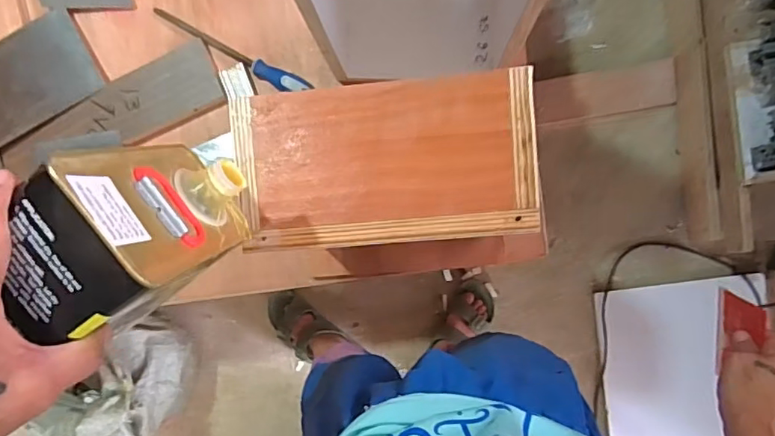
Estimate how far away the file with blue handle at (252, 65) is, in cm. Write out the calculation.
Edge pixels: (154, 13), (312, 90)
Actual size: about 28.8 cm
Size in the image = sqrt((312 - 154)^2 + (90 - 13)^2) = 176 px
Focal length: about 540 px
Distance from the camera = focal length * actual size / size in the image = 540 * 28.8 / 176 = 88.4 cm
